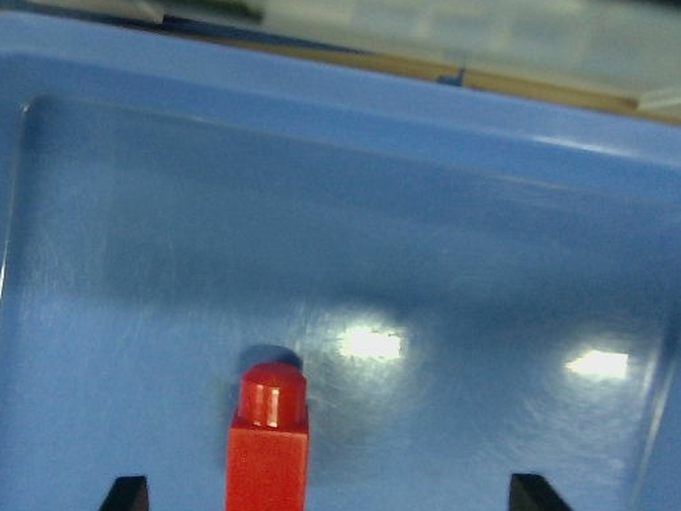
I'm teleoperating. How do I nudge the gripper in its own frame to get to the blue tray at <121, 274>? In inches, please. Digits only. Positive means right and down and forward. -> (-3.2, -1.7, 4.1)
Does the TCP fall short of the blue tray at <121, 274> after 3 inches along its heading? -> Yes
